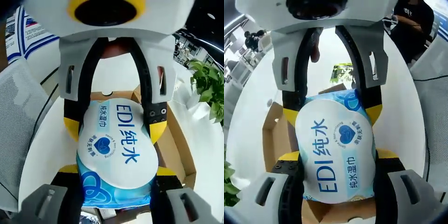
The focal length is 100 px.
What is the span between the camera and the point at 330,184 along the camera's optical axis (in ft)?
0.24

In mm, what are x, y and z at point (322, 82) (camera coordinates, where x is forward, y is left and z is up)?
(347, 48, 106)

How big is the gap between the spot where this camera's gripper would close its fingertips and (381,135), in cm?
16.4

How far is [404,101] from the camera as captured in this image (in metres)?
0.25

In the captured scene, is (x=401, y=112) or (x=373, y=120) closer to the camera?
(x=373, y=120)

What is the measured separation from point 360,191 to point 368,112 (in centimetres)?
8.2

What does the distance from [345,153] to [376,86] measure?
0.07 metres

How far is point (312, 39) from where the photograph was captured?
0.07 meters

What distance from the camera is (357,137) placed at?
0.09 m

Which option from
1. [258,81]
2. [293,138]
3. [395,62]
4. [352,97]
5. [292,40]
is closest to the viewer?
[292,40]

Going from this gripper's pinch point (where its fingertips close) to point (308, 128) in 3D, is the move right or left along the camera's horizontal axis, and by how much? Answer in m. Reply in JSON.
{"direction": "left", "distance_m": 0.024}

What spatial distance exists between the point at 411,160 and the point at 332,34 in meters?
0.77

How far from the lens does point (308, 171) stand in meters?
0.08

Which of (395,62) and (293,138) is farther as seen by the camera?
(395,62)

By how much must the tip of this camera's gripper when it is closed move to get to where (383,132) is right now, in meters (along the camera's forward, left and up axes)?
(0.111, -0.129, -0.007)

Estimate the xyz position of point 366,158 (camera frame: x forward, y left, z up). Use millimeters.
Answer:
(79, -27, -42)

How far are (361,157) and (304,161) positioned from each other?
2.15 inches

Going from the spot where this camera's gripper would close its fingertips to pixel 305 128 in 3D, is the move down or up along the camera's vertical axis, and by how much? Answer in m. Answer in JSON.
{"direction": "up", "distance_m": 0.029}

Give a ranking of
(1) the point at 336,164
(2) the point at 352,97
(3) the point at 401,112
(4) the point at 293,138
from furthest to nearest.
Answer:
(3) the point at 401,112
(4) the point at 293,138
(2) the point at 352,97
(1) the point at 336,164

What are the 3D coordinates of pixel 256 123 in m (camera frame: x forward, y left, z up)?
(0.356, 0.378, -0.061)

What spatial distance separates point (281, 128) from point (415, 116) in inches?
15.79

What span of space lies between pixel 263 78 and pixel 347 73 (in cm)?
55.3

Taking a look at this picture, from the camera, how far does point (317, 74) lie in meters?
0.37

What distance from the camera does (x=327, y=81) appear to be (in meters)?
0.34

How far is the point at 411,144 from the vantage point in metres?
0.20

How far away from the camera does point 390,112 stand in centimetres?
25.2

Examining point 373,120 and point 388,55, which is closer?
point 373,120
